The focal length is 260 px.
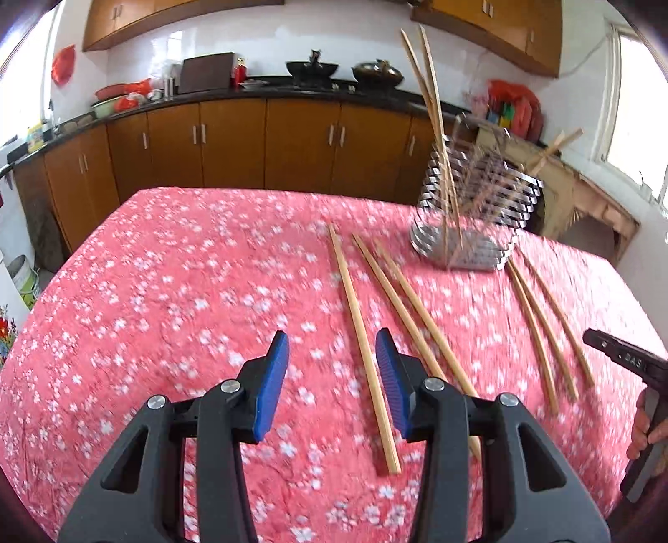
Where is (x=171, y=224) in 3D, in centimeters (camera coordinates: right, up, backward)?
(-19.9, 5.9, -27.0)

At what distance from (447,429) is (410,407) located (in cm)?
1.5

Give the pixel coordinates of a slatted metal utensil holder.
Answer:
[472, 217]

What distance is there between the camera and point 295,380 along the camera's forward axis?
0.509 ft

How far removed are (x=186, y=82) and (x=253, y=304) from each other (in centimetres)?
195.4

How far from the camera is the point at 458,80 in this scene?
4.350 ft

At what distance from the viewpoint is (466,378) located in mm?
160

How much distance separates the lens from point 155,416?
55mm

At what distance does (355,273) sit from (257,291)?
93mm

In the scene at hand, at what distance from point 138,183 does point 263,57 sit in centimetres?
117.7

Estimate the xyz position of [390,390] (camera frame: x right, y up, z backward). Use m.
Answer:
(0.021, -0.043, -0.086)

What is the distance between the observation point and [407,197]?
1410mm

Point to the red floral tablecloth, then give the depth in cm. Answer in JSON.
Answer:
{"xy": [167, 293], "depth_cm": 19.2}

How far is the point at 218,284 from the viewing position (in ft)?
0.69

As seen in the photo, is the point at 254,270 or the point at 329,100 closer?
the point at 254,270

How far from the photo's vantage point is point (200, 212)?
0.29 metres

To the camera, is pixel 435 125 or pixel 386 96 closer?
pixel 435 125

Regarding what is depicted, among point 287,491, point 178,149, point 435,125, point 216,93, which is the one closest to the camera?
point 287,491

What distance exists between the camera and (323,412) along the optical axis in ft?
0.46
